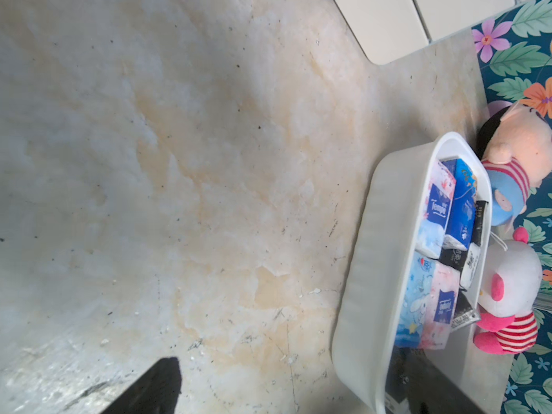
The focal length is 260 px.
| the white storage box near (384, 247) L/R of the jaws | right |
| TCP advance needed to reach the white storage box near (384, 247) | 119 millimetres |
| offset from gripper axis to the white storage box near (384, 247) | right: 69 millimetres, down: 25 millimetres |
